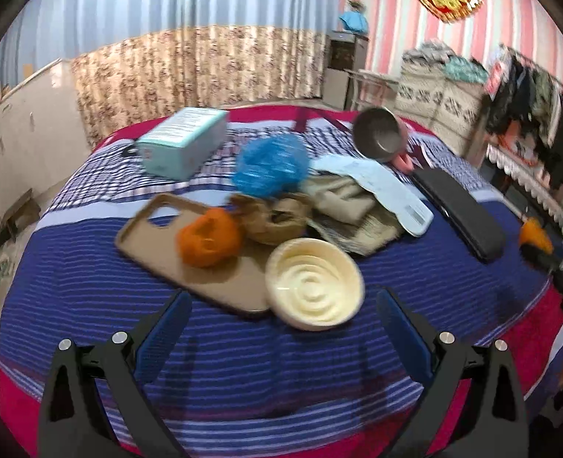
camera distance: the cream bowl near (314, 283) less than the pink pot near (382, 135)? yes
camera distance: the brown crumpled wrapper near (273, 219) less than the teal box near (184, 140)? yes
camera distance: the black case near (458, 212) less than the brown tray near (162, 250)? no
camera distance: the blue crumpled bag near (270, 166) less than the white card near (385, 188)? yes
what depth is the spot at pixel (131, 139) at roughly 29.1 centimetres
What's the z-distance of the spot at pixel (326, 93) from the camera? roughly 244.9 centimetres
